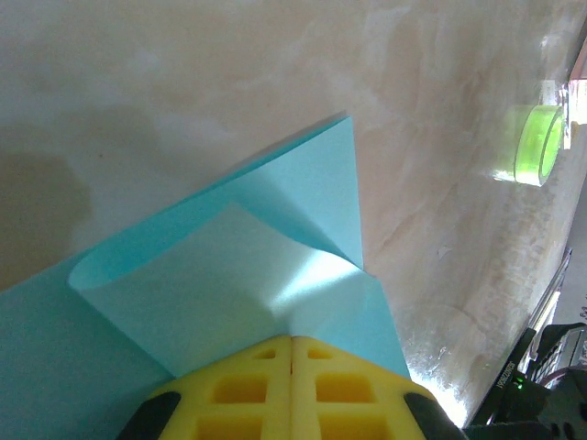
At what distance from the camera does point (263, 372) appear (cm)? 7 cm
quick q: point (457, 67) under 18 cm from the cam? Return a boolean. true
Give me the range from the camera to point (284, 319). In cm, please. 9 cm
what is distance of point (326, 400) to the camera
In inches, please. 3 in
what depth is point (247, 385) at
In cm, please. 7 cm
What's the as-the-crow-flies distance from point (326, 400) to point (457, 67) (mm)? 115 mm
